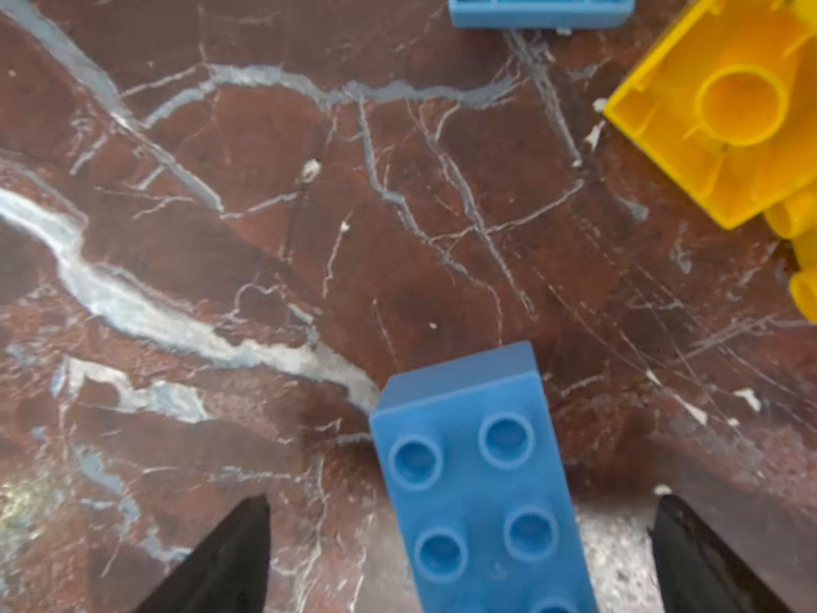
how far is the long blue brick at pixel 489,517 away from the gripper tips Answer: I estimate 1.2 centimetres.
